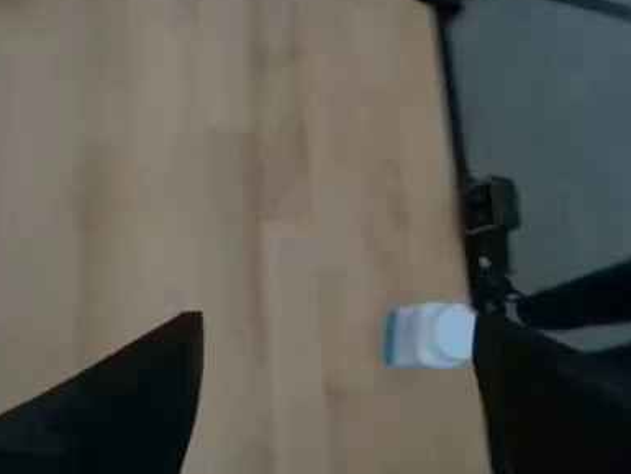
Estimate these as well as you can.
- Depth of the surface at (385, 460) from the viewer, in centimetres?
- 43.1cm
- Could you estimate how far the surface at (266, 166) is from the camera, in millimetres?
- 454mm
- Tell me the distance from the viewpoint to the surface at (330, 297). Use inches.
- 17.6in
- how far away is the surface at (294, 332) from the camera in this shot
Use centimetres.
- 42.8cm
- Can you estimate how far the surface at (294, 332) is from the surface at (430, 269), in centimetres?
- 14.6cm
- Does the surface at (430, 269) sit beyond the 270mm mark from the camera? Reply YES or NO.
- YES
